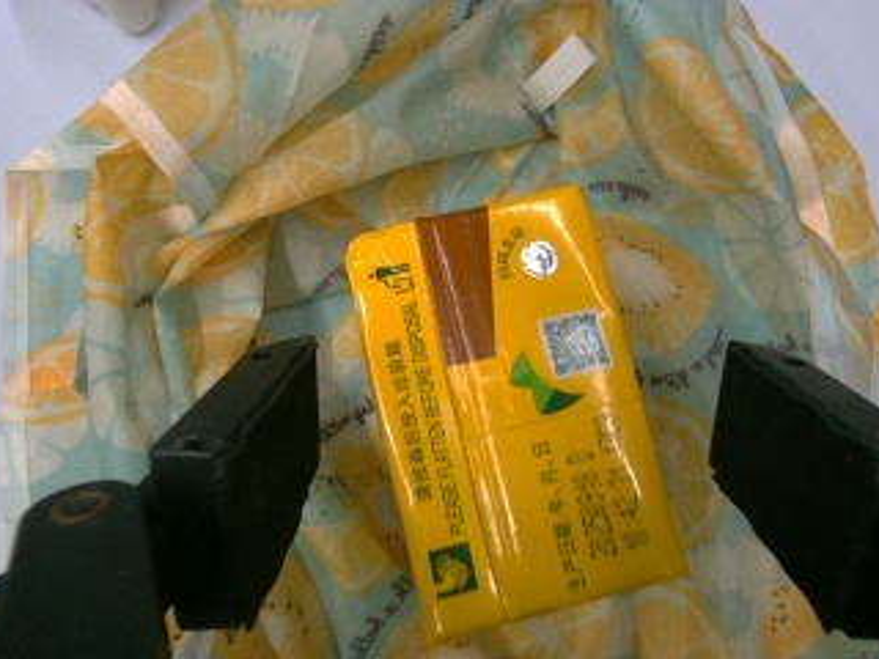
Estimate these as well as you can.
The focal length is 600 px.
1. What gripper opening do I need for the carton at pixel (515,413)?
approximately 4.0 centimetres
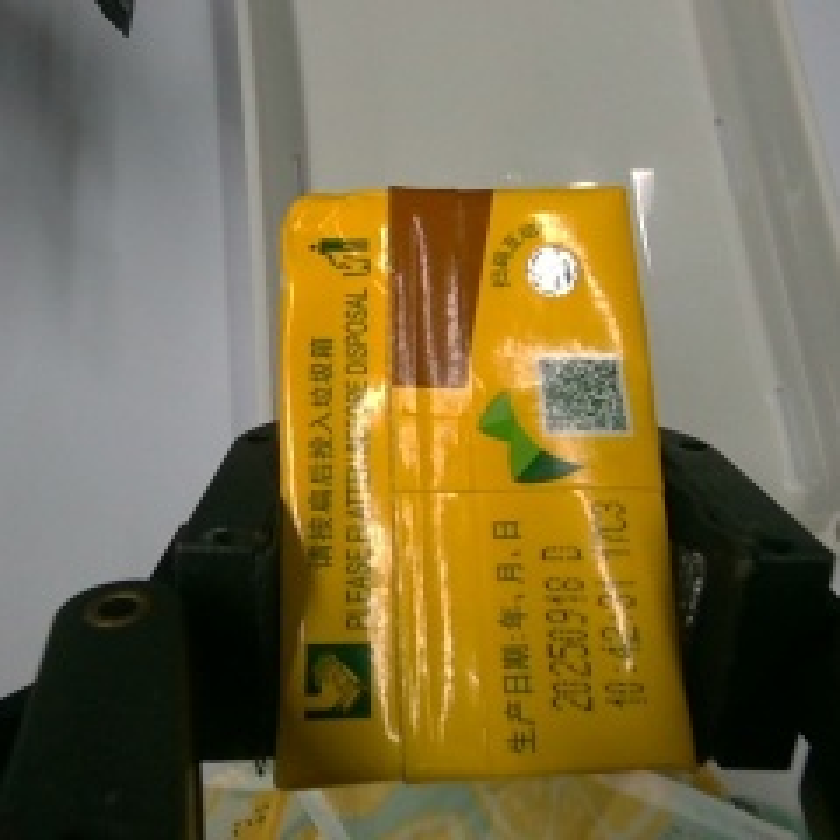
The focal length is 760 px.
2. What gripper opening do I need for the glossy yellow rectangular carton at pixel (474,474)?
approximately 3.9 centimetres
